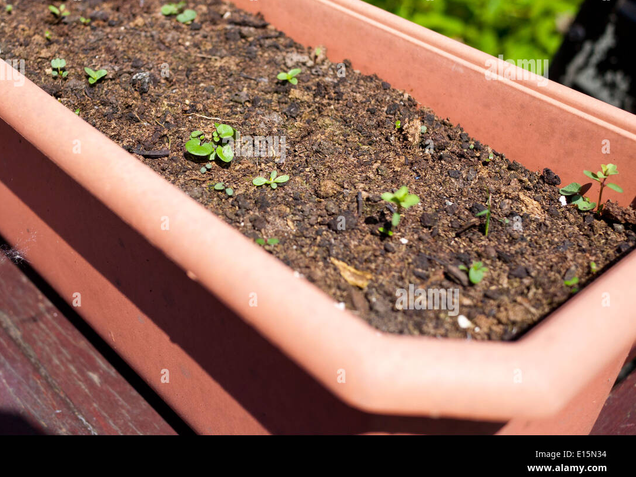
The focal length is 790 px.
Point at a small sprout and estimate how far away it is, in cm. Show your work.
Pixel: (595, 177)
Edge pixels: (568, 203), (618, 172)
Apparent span = √((618 − 568)² + (203 − 172)²) = 59 px
True span ≈ 3.7 cm
Depth = focal length × true span ÷ apparent span = 790 × 3.7 ÷ 59 = 49.5 cm
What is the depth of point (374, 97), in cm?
57.1
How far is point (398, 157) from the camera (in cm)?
53.3
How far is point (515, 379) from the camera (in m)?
0.357
